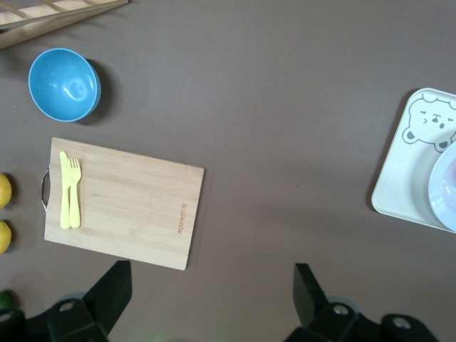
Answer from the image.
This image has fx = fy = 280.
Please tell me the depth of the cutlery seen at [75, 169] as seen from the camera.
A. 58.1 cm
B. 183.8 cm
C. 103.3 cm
A. 58.1 cm
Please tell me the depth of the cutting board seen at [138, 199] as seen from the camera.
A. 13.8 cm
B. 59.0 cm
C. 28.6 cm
B. 59.0 cm
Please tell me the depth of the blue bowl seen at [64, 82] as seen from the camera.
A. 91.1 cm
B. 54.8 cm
B. 54.8 cm
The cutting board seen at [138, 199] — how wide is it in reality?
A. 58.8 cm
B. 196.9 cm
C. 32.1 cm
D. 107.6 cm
C. 32.1 cm
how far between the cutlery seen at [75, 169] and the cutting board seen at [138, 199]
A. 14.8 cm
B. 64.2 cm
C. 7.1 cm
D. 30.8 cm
A. 14.8 cm
